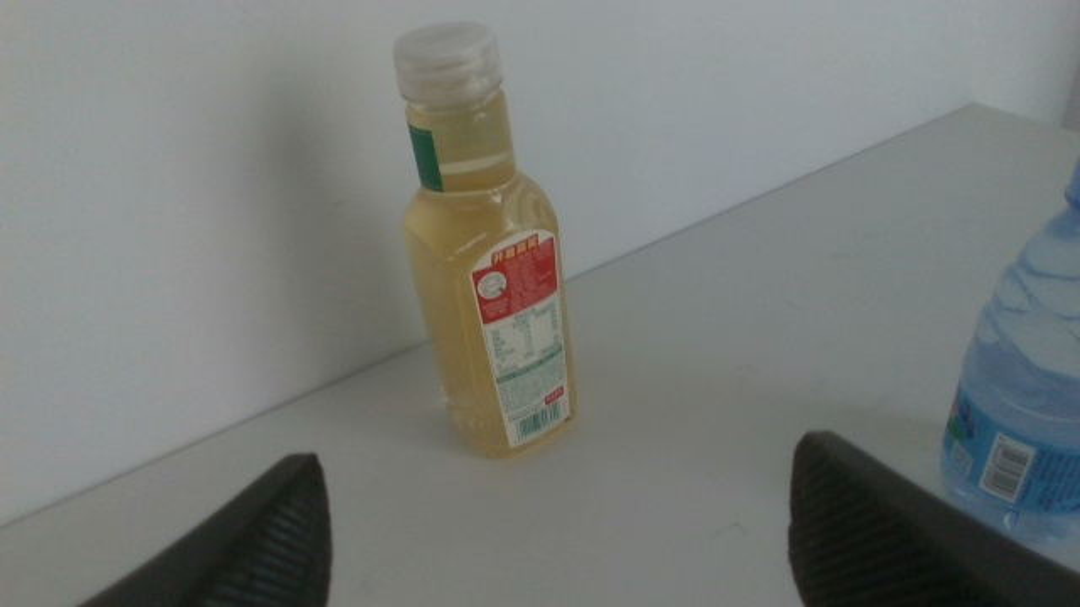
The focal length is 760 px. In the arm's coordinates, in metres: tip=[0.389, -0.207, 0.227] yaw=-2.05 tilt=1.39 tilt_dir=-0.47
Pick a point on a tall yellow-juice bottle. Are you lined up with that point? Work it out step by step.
Tall yellow-juice bottle: pixel (490, 268)
Where the gripper would land if lowered vertically: below the picture
Offset right in the picture ≈ -0.030 m
Offset up in the picture ≈ 0.192 m
Picture right, in the arm's axes = (cos(yaw), sin(yaw)) = (cos(-2.05), sin(-2.05)) = (-0.461, -0.887)
Picture up, in the arm's axes = (-sin(yaw), cos(yaw)) = (0.887, -0.461)
Move = offset right · picture right + offset up · picture up = -0.030 · (-0.461, -0.887) + 0.192 · (0.887, -0.461) = (0.184, -0.062) m
New position = tip + move = (0.389, -0.207) + (0.184, -0.062) = (0.573, -0.269) m
Distance to move = √(0.184² + (-0.062)²) = 0.194 m
Lined up (within 0.02 m)? 0.194 ≥ 0.02, so no
